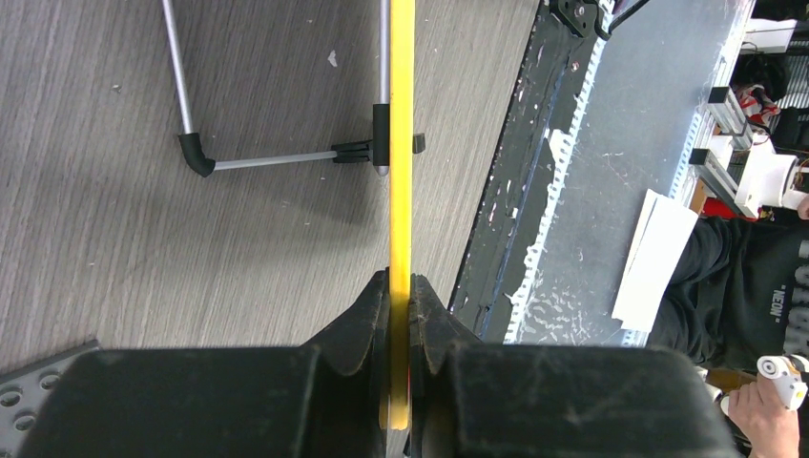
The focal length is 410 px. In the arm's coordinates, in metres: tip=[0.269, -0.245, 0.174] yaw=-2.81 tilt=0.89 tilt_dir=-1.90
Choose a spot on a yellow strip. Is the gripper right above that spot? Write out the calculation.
Yellow strip: pixel (400, 75)
Where the gripper would land: (254, 216)
Offset right in the image: about -0.021 m, ignoring height (the point only appears right of the landing spot because of the viewpoint)
Offset up in the image: about 0.065 m
Image right, in the arm's axes = (cos(yaw), sin(yaw)) = (cos(-2.81), sin(-2.81)) = (-0.946, -0.326)
Image up, in the arm's axes = (-sin(yaw), cos(yaw)) = (0.326, -0.946)
Move = offset right * image right + offset up * image up = -0.021 * (-0.946, -0.326) + 0.065 * (0.326, -0.946) = (0.041, -0.055) m
New position = tip + move = (0.269, -0.245) + (0.041, -0.055) = (0.310, -0.300) m
Distance to move = sqrt(0.041^2 + (-0.055)^2) = 0.069 m
Lined up (within 0.02 m)? 0.069 >= 0.02, so no
